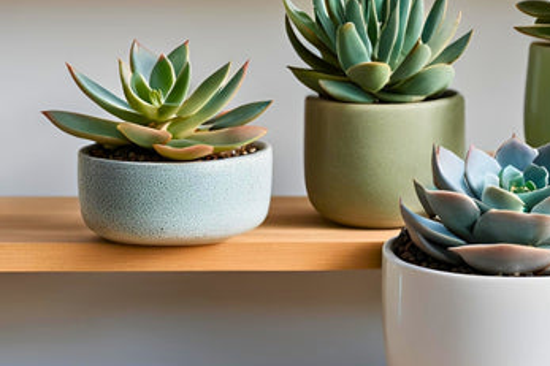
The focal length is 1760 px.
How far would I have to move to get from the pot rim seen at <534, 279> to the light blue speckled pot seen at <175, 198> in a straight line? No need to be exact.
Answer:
about 20cm
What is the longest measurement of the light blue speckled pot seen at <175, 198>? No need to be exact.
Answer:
about 10cm
